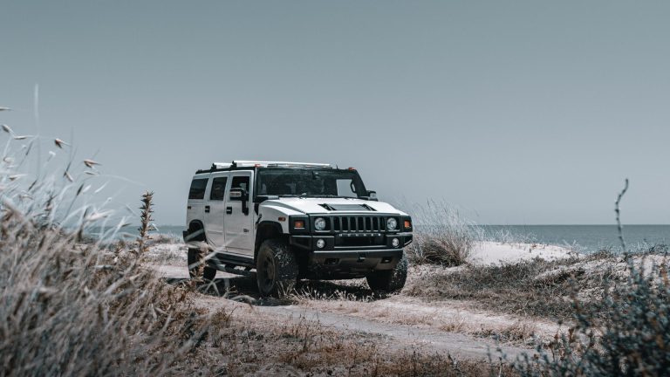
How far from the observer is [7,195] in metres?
3.97

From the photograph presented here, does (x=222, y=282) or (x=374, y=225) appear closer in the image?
(x=374, y=225)

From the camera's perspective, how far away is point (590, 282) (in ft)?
34.3

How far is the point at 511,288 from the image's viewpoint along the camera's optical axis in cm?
1091

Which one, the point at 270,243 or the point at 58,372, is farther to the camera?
the point at 270,243

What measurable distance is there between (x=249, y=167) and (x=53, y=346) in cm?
779

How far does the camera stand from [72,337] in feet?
10.8

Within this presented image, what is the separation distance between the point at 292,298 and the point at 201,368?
4759 mm

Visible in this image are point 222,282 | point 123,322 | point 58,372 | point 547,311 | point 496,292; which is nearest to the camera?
point 58,372

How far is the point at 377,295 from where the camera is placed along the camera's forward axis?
1070 centimetres

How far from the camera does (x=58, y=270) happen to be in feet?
11.2

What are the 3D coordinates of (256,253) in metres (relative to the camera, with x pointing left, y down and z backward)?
(1.28, 1.05, -10.39)

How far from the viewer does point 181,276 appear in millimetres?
13867

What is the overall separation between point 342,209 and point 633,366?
7.02 m

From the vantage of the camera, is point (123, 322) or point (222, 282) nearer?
point (123, 322)

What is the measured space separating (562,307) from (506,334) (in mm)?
2233

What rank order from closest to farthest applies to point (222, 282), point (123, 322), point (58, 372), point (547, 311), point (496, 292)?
point (58, 372) < point (123, 322) < point (547, 311) < point (496, 292) < point (222, 282)

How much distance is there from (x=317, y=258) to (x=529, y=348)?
146 inches

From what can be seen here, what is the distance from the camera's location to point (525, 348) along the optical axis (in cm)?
669

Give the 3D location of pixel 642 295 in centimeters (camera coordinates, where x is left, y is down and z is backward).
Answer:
(-158, 55, -331)

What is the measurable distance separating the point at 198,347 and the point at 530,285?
708 centimetres

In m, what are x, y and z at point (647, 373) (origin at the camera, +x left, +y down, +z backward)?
(-1.43, 0.85, -2.93)

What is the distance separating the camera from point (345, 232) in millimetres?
9734
